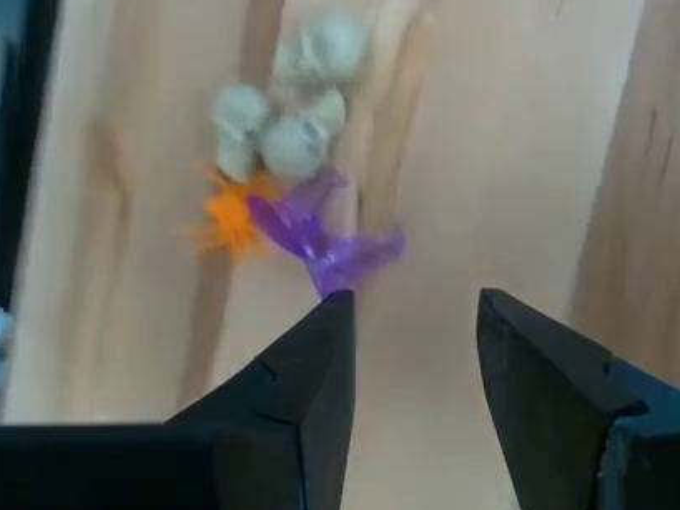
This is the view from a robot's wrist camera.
Imagine looking back at the camera from the far side of the scene. Would the orange spider seen at [231, 235] be on your right or left compared to the purple witch hat seen at [341, 258]? Return JSON. -> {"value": "right"}
If someone said the camera shows the orange spider seen at [231, 235] on the gripper's left, would you disagree or agree? Return JSON. -> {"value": "agree"}
